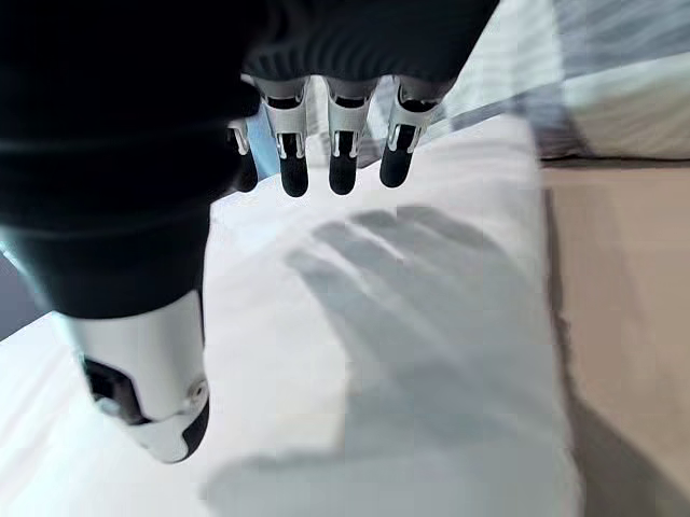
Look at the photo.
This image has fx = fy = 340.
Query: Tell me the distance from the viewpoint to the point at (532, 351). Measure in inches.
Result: Approximately 5.3 inches.
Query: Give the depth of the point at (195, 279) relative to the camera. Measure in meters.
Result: Approximately 0.069 meters.
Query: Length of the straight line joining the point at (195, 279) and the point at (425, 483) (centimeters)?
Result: Approximately 9.6 centimeters.
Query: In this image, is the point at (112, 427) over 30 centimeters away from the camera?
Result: Nope.
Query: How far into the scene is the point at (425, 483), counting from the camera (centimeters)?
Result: Approximately 10.9 centimeters.
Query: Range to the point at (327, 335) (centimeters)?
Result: Approximately 17.1 centimeters.
